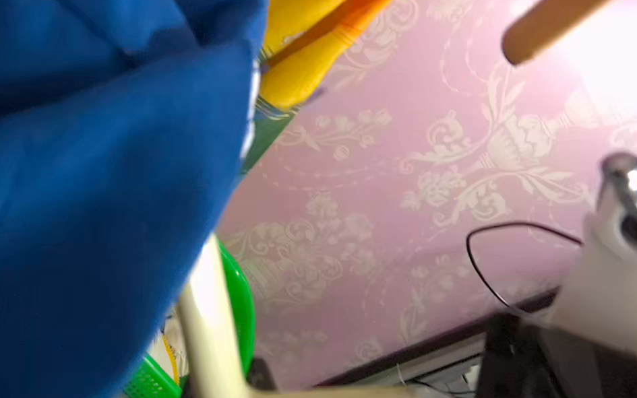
Euclidean pixel column 311, row 211–pixel column 439, row 350 (centimeters) = 32
pixel column 328, row 56 vs pixel column 439, row 350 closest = pixel column 328, row 56
pixel column 398, row 300 depth from viewpoint (centimeters) = 82
pixel column 475, row 72 distance from lens (centimeters) = 63
viewer distance to pixel column 365, row 275 (centimeters) = 79
3D dist pixel column 328, row 56 to pixel column 365, row 275 (centimeters) = 57
pixel column 298, row 262 depth (centimeters) = 77
